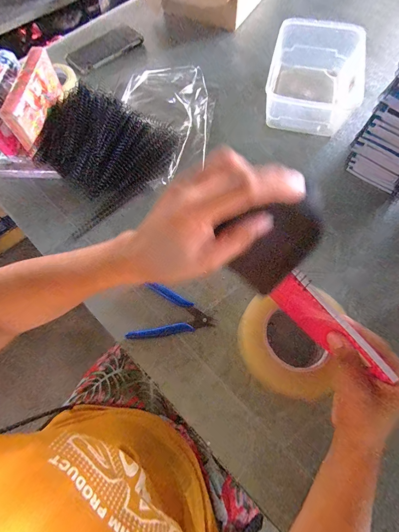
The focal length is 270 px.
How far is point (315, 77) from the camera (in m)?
0.474
